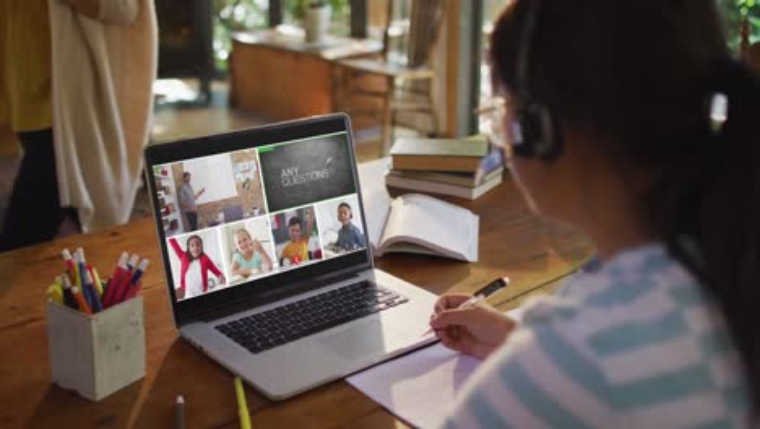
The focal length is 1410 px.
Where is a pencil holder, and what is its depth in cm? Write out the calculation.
Position in the image: (96, 348)
Edges: (51, 356), (143, 338)
Size in the image = sqrt((143 - 51)^2 + (356 - 338)^2) = 94 px
True size: about 11.3 cm
Distance = focal length * true size / size in the image = 1410 * 11.3 / 94 = 169.5 cm
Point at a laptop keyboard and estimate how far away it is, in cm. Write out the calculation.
Position in the image: (309, 316)
Edges: (226, 335), (408, 299)
Size in the image = sqrt((408 - 226)^2 + (335 - 299)^2) = 186 px
True size: about 24.6 cm
Distance = focal length * true size / size in the image = 1410 * 24.6 / 186 = 186.5 cm
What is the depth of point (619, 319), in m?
1.300
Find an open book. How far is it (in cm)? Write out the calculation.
Position in the image: (414, 220)
Edges: (362, 195), (476, 249)
Size in the image = sqrt((476 - 362)^2 + (249 - 195)^2) = 126 px
True size: about 19.4 cm
Distance = focal length * true size / size in the image = 1410 * 19.4 / 126 = 217.1 cm
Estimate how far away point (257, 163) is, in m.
1.906
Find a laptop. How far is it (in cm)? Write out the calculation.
Position in the image: (278, 257)
Edges: (194, 140), (362, 368)
Size in the image = sqrt((362 - 194)^2 + (368 - 140)^2) = 283 px
True size: about 37.8 cm
Distance = focal length * true size / size in the image = 1410 * 37.8 / 283 = 188.3 cm
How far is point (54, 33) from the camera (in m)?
2.880
